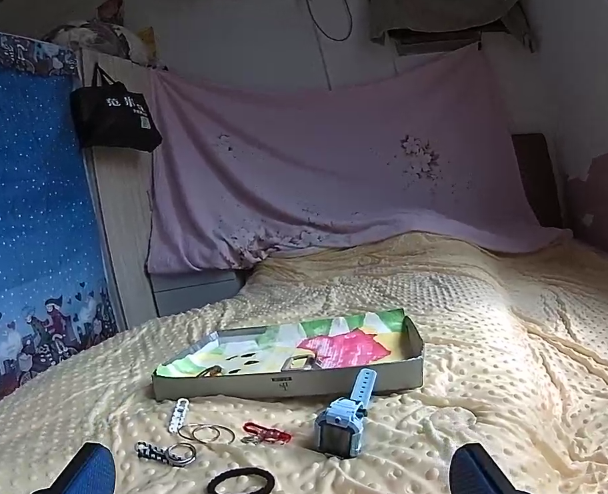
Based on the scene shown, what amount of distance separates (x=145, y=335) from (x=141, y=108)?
115.1 centimetres

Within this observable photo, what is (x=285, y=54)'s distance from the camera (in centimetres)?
200.8

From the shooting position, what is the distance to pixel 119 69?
5.754 ft

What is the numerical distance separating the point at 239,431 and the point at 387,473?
0.18 metres

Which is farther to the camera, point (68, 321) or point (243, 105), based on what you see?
point (243, 105)

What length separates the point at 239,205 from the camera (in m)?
1.84

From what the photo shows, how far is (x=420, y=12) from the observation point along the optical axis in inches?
66.13

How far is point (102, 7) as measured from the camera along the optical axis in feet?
7.52

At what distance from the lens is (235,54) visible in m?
2.07

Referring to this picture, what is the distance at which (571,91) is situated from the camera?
4.430ft

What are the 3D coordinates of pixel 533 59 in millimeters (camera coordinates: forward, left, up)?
(1657, -1123, 988)

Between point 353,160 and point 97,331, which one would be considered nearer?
point 97,331

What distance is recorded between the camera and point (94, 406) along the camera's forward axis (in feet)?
1.59

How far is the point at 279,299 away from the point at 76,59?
1401 mm

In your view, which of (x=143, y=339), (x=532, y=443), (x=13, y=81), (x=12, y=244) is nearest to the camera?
(x=532, y=443)

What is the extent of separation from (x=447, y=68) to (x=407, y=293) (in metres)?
1.42

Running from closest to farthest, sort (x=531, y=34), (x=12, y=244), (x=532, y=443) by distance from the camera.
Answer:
(x=532, y=443) < (x=12, y=244) < (x=531, y=34)

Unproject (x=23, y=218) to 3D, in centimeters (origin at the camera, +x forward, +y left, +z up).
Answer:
(108.5, 88.1, 13.6)

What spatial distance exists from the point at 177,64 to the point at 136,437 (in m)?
2.26

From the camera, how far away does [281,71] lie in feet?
6.62

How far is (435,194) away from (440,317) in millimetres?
1194

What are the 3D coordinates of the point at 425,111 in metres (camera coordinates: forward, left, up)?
(1.830, -0.572, 0.663)

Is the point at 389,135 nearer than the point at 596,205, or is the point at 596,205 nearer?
the point at 596,205
